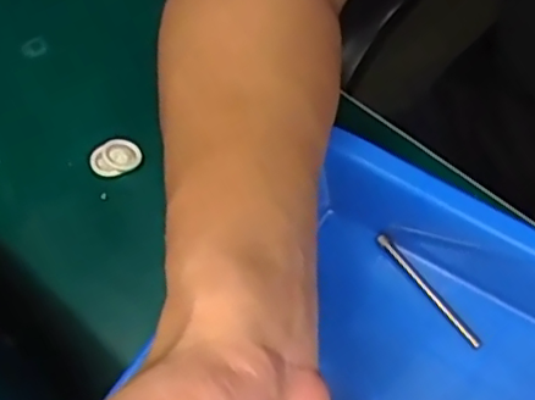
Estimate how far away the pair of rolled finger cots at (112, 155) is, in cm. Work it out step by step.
Opposite edges: (89, 157), (143, 157)
True size ≈ 3.0 cm
Size in the image = 143 - 89 = 54 px
Focal length ≈ 710 px
Depth = focal length · true size / size in the image = 710 · 3.0 / 54 = 39.4 cm
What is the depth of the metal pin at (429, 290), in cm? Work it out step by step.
Opposite edges: (378, 234), (480, 346)
True size ≈ 7.3 cm
Size in the image = √((480 - 378)² + (346 - 234)²) = 151 px
Depth = focal length · true size / size in the image = 710 · 7.3 / 151 = 34.3 cm
